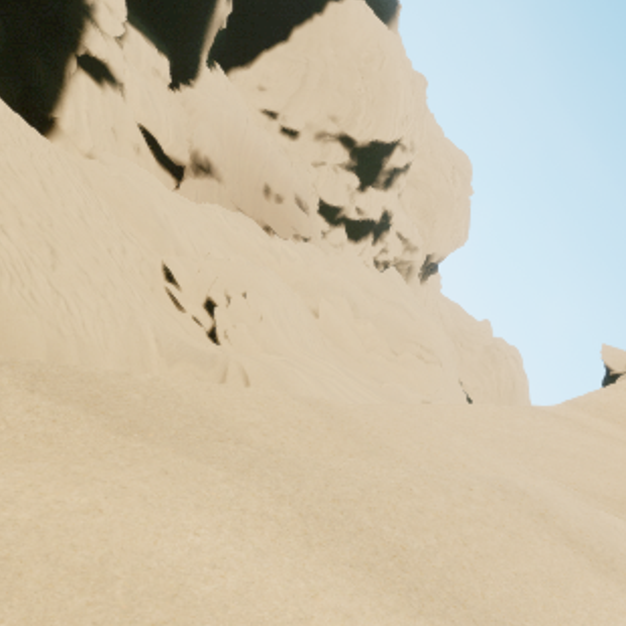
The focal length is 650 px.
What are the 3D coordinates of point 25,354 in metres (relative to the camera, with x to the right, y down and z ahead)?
(-4.33, 0.63, 9.29)

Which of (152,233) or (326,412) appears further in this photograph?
(152,233)

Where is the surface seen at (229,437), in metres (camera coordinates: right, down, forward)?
(-0.26, 0.39, 1.96)

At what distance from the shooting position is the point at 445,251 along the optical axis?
270 ft

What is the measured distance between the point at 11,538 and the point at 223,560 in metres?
0.46

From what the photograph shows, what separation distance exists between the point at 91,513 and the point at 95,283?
38.2 ft

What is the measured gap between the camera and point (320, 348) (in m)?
19.7

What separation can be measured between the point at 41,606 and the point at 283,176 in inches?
1696

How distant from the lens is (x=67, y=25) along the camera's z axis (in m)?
25.3

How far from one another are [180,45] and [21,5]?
1645 cm

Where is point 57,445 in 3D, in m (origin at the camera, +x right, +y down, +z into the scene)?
(-0.70, 0.36, 1.67)

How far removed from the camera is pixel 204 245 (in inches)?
833

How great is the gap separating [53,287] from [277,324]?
7455 mm

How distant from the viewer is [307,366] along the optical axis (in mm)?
16068

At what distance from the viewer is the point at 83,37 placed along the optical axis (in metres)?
25.9

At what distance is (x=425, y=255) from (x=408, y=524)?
76.8m

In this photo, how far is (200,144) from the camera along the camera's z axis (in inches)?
1340

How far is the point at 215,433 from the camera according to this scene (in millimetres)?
1945

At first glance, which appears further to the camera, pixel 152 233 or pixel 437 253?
pixel 437 253

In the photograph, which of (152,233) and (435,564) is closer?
(435,564)

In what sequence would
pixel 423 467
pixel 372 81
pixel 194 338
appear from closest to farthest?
pixel 423 467, pixel 194 338, pixel 372 81

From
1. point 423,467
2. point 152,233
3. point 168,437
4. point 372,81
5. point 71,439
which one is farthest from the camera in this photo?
point 372,81

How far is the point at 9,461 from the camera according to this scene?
5.00 feet
